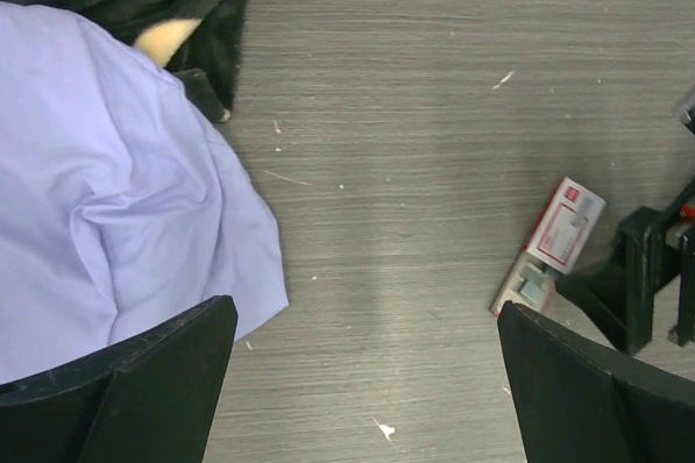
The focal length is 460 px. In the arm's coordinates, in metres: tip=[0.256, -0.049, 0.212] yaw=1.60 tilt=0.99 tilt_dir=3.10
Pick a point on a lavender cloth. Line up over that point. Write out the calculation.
Lavender cloth: at (118, 219)
Spot straight below the gripper: (342, 305)
Offset right in the image ≈ -0.142 m
Offset up in the image ≈ 0.052 m
Image right, in the arm's axes = (cos(yaw), sin(yaw)) = (cos(1.60), sin(1.60)) = (-0.029, 1.000)
Image up, in the arm's axes = (-sin(yaw), cos(yaw)) = (-1.000, -0.029)
Move = offset right · image right + offset up · image up = -0.142 · (-0.029, 1.000) + 0.052 · (-1.000, -0.029) = (-0.048, -0.144) m
Target = tip + move = (0.256, -0.049) + (-0.048, -0.144) = (0.208, -0.193) m
Length of the move = √((-0.048)² + (-0.144)²) = 0.152 m
Lined up already (within 0.02 m)? 0.152 ≥ 0.02, so no
